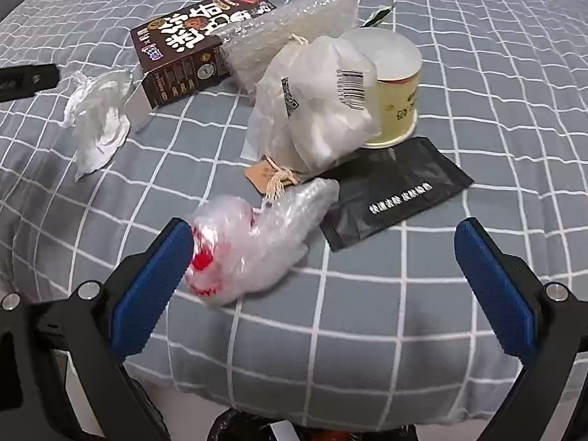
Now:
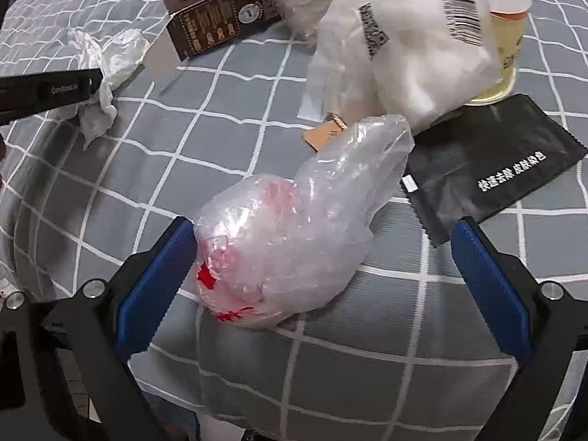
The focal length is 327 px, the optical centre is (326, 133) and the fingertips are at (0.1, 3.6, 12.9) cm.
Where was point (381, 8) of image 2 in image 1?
[295, 82]
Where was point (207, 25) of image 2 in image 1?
[173, 80]
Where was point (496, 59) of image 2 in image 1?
[376, 117]
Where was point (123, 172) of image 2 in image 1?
[109, 196]
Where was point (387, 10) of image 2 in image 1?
[298, 84]
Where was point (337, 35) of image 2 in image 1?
[269, 95]
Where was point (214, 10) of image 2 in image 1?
[178, 69]
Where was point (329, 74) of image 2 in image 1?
[263, 125]
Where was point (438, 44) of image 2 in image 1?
[332, 109]
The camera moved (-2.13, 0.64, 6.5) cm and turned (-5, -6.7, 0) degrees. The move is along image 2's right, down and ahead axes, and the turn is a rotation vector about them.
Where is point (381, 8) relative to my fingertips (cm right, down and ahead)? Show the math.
Same point in image 1: (295, 82)
Lens distortion: too large to triangulate
Depth by eye ~ 14.2 cm
Right of the camera ~ 2.5 cm
Down from the camera ~ -5.8 cm
Offset = (right, down, depth) - fingertips = (2.5, -5.8, 14.2) - (0.1, 3.6, 12.9) = (2.4, -9.4, 1.3) cm
Would the fingertips close on that exact spot? no
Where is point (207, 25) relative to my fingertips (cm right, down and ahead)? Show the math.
Same point in image 1: (173, 80)
Lens distortion: too large to triangulate
Depth by eye ~ 21.7 cm
Right of the camera ~ -8.7 cm
Down from the camera ~ -7.9 cm
Offset = (right, down, depth) - fingertips = (-8.7, -7.9, 21.7) - (0.1, 3.6, 12.9) = (-8.8, -11.5, 8.8) cm
Would the fingertips close on that exact spot? no
